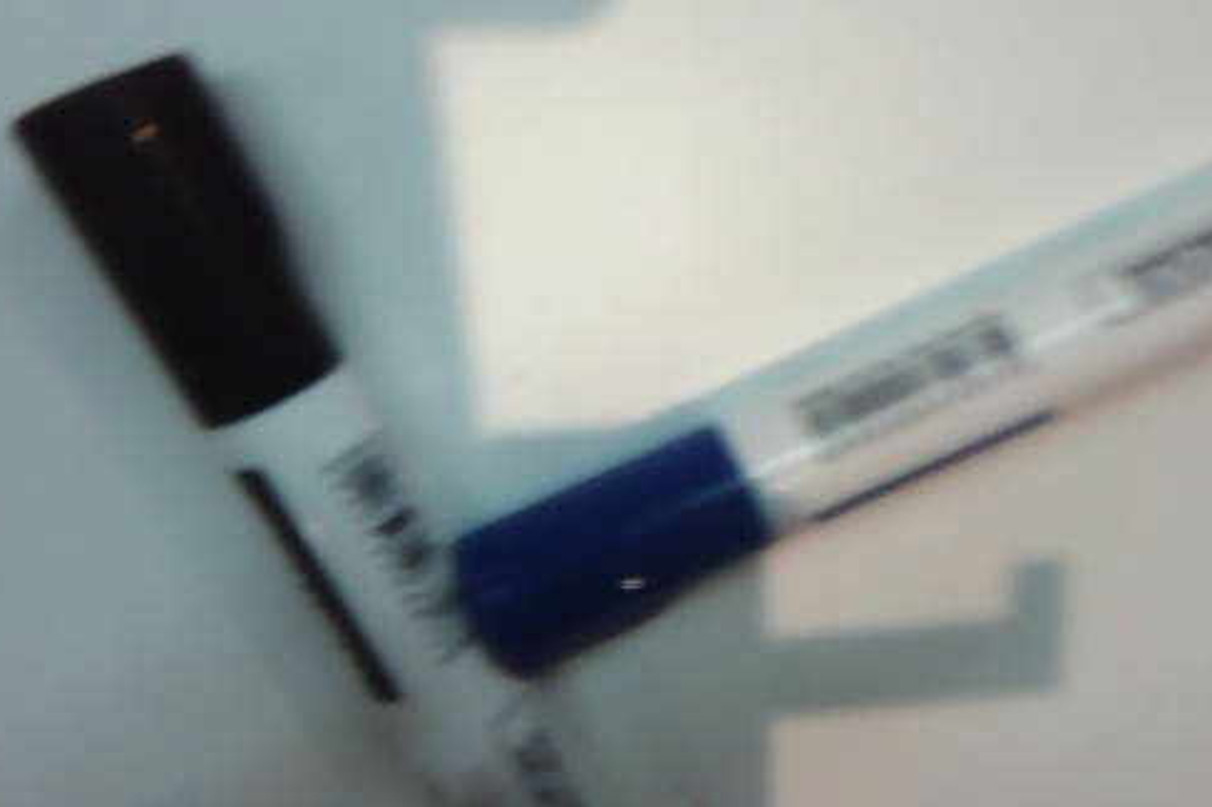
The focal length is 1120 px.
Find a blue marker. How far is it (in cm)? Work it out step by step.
Location: (969, 366)
Endpoints: (929, 294), (1001, 444)
Span in pixels = sqrt((1001 - 929)^2 + (444 - 294)^2) = 166 px
Actual span ≈ 1.8 cm
Depth = focal length * actual span / span in pixels = 1120 * 1.8 / 166 = 12.1 cm
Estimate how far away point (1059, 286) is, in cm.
11.8
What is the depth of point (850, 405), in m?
0.116
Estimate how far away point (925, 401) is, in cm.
11.5
